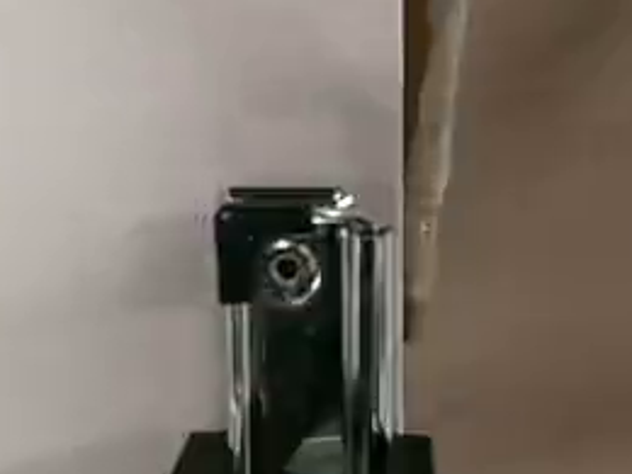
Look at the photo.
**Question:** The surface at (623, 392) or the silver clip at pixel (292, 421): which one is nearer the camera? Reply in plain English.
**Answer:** Between the silver clip at pixel (292, 421) and the surface at (623, 392), the nearer to the camera turns out to be the silver clip at pixel (292, 421).

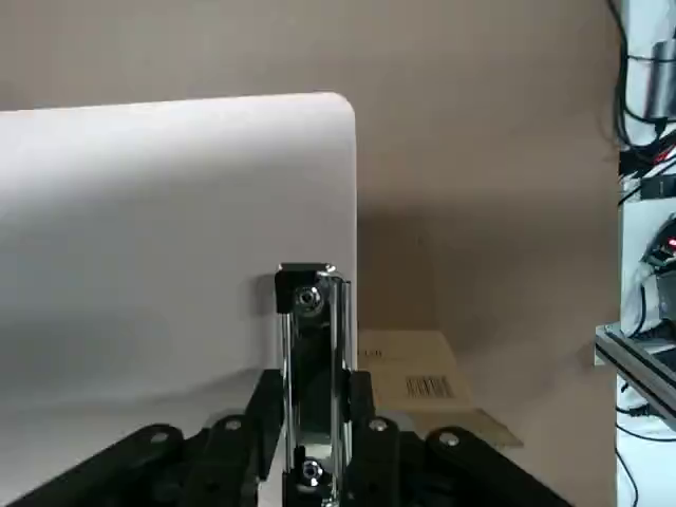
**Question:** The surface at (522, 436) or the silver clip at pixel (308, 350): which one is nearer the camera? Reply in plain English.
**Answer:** Between the silver clip at pixel (308, 350) and the surface at (522, 436), the nearer to the camera turns out to be the silver clip at pixel (308, 350).

